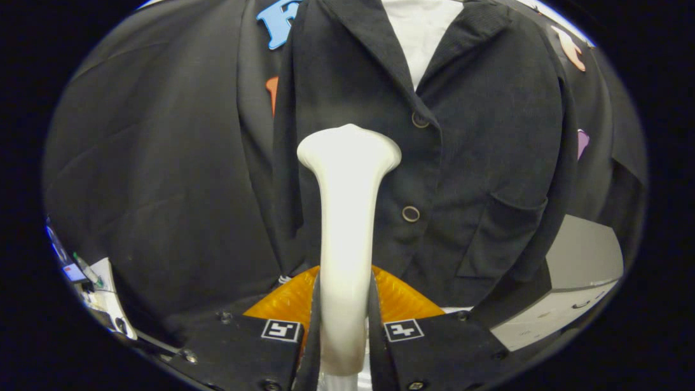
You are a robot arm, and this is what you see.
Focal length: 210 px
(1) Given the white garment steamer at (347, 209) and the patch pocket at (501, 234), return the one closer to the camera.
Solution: the white garment steamer
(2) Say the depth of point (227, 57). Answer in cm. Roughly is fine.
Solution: 52 centimeters
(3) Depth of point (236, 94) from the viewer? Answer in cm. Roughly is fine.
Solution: 65 centimeters
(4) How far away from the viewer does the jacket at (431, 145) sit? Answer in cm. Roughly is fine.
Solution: 19 centimeters
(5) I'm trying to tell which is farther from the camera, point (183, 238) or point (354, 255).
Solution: point (183, 238)
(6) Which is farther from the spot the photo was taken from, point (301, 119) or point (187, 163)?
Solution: point (187, 163)
